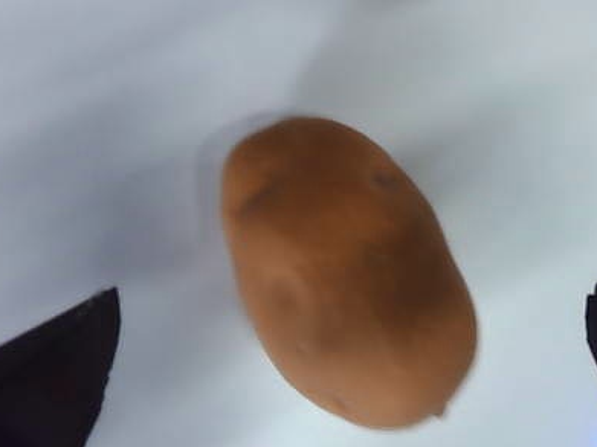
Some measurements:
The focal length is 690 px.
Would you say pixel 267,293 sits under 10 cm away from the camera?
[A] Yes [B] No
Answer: [B]
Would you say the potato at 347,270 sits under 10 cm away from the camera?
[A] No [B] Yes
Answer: [A]
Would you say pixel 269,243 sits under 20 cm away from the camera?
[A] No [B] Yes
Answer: [B]
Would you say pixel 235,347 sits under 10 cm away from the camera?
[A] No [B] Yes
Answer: [A]
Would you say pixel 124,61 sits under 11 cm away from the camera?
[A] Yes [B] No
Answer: [B]
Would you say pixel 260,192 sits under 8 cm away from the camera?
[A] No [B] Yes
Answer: [A]
